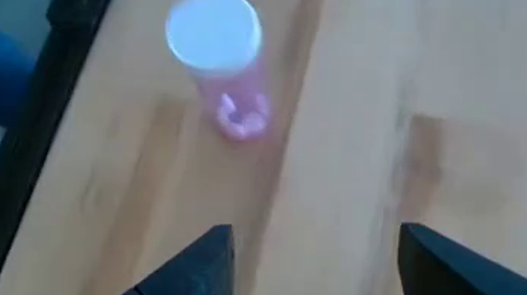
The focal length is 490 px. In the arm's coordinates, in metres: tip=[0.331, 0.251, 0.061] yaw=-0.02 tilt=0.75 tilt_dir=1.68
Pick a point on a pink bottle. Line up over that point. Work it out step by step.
Pink bottle: at (218, 65)
Where the gripper would land: (330, 283)
Gap right in the picture ≈ -0.027 m
Gap up in the picture ≈ 0.050 m
Picture right, in the arm's axes = (cos(yaw), sin(yaw)) = (cos(-0.02), sin(-0.02)) = (1.000, -0.020)
Picture up, in the arm's axes = (-sin(yaw), cos(yaw)) = (0.020, 1.000)
Move = gap right * picture right + gap up * picture up = -0.027 * (1.000, -0.020) + 0.050 * (0.020, 1.000) = (-0.026, 0.051) m
Target = tip + move = (0.331, 0.251) + (-0.026, 0.051) = (0.305, 0.302) m
Length of the move = sqrt((-0.026)^2 + 0.051^2) = 0.057 m
Lined up already (within 0.02 m)? 0.057 >= 0.02, so no
